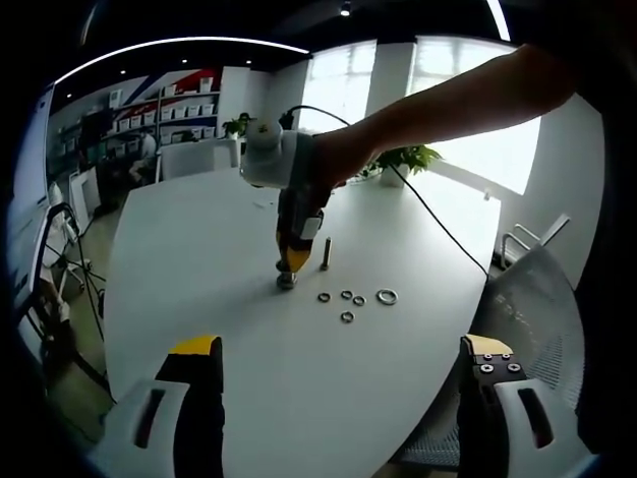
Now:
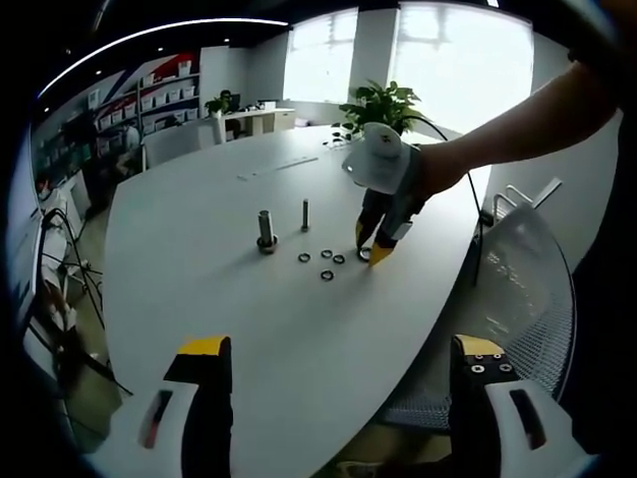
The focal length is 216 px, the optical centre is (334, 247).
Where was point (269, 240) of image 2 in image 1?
[288, 276]
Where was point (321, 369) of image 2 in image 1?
[340, 413]
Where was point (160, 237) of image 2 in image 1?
[170, 255]
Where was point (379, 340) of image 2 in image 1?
[399, 384]
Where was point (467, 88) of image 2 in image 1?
hidden
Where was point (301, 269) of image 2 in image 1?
[321, 308]
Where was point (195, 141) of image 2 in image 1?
[211, 161]
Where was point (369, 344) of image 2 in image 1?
[390, 388]
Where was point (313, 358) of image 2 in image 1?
[333, 401]
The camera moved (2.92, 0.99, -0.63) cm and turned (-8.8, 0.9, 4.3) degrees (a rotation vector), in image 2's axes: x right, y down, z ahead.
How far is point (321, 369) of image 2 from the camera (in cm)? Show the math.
In image 1: (340, 413)
Lens distortion: too large to triangulate
Estimated depth ≈ 20.1 cm
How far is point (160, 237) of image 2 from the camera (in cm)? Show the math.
In image 1: (170, 255)
Lens distortion: too large to triangulate
Estimated depth ≈ 33.3 cm
